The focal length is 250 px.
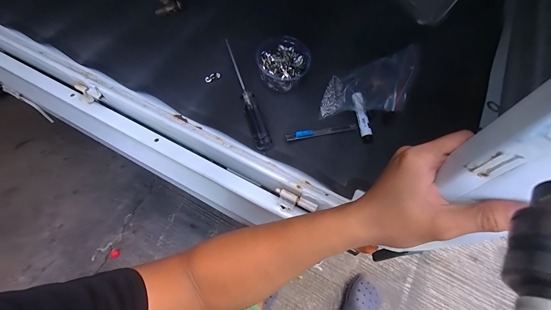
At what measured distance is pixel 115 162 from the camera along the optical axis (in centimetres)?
114.9

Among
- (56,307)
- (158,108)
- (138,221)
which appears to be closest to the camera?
(56,307)

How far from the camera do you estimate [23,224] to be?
101.6 centimetres

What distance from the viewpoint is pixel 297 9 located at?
537 millimetres

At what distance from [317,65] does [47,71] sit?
58.7cm

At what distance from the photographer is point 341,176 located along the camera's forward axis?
1.275 feet

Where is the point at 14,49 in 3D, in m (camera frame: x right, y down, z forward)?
(-0.567, -0.229, 0.538)

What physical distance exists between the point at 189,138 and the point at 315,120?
0.223 meters

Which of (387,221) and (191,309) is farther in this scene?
(191,309)

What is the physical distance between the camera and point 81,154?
112.5 cm

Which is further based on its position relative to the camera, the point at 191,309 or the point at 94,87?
the point at 94,87

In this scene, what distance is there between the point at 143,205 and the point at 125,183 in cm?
13.6

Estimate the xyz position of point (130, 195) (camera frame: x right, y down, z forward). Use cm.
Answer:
(-64.4, 18.1, 109.7)

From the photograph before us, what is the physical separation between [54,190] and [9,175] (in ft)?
0.799

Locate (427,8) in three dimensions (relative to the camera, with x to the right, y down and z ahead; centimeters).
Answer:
(10.5, -10.2, 17.2)

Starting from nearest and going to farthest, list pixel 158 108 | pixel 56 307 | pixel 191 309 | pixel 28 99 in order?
pixel 56 307 < pixel 191 309 < pixel 158 108 < pixel 28 99

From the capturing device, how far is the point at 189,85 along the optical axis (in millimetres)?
502

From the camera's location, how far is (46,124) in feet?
3.665

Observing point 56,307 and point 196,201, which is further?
point 196,201

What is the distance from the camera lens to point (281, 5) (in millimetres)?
520

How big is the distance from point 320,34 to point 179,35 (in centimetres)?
31.5

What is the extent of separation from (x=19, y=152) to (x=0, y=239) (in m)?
0.393

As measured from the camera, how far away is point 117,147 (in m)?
0.685
